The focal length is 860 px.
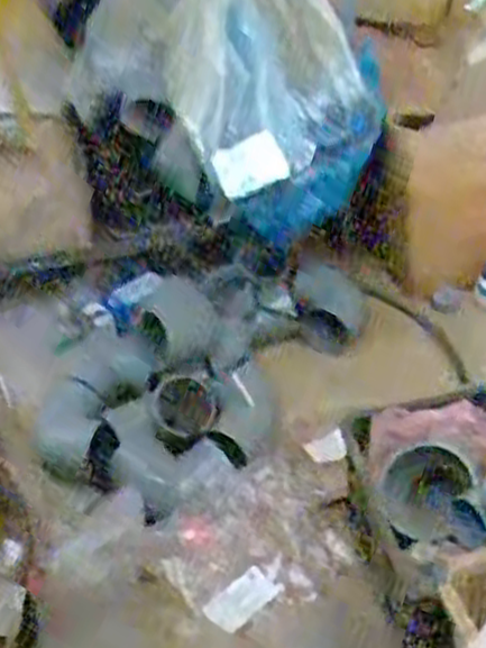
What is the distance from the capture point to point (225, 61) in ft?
4.445

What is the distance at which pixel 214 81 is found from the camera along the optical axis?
135.7 cm

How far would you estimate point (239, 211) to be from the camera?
1.464 meters

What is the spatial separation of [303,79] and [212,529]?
0.706 meters

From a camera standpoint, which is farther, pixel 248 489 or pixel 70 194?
pixel 70 194

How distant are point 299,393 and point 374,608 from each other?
574mm

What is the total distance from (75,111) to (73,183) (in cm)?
15.1

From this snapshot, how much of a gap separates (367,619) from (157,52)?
88.9cm

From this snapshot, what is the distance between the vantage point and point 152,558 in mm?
1138

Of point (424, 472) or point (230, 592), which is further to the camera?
point (230, 592)

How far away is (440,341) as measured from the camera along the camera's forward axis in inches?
59.76

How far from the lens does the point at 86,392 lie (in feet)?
4.836

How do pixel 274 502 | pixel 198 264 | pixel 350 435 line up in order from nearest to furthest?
pixel 350 435
pixel 274 502
pixel 198 264

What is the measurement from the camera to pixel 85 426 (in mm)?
1396

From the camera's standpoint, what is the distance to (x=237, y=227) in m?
1.487

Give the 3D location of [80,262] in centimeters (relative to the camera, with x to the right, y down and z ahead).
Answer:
(-29.1, -10.9, 157.7)

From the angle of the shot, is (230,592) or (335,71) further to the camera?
(335,71)

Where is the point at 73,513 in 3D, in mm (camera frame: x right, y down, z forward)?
(-225, 253, 1147)

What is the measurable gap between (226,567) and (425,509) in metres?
0.305

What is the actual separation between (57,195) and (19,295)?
0.667 feet

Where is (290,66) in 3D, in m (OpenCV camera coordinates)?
(0.074, -0.395, 1.365)

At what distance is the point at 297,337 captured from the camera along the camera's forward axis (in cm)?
156.3

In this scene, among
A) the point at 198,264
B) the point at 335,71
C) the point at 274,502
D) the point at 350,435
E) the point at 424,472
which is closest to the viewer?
the point at 424,472
